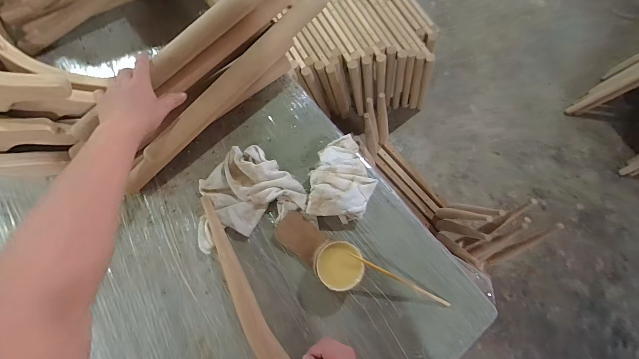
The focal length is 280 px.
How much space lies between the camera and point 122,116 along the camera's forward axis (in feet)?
1.195

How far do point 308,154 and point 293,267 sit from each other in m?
0.220

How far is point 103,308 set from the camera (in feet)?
1.527

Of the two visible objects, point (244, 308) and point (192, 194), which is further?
point (192, 194)

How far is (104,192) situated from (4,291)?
0.384 ft

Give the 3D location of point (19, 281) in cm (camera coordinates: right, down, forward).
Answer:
(-21.5, 7.3, 20.0)

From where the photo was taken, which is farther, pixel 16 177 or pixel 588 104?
pixel 588 104

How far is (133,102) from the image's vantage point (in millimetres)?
381

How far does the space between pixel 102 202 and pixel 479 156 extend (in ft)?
5.136

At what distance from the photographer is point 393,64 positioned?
1.190 metres

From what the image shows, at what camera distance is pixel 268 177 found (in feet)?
1.669

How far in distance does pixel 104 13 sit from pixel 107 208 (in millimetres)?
612

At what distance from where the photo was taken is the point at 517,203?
1.421 m

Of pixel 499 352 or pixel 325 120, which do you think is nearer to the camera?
pixel 325 120

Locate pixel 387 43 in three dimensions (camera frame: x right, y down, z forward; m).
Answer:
(0.279, -0.561, 1.149)

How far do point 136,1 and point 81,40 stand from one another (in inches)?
6.04

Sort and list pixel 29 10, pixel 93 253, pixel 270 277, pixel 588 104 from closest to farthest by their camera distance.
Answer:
1. pixel 93 253
2. pixel 270 277
3. pixel 29 10
4. pixel 588 104

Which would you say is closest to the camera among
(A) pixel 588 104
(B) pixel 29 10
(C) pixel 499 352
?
(B) pixel 29 10

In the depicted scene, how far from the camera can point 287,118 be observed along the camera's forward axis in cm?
59.2

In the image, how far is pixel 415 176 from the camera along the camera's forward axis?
39.58 inches

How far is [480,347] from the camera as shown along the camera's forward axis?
1203 mm

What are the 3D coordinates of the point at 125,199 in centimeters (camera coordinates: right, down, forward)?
(-36.6, 3.7, 52.7)

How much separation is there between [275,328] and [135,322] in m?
0.230
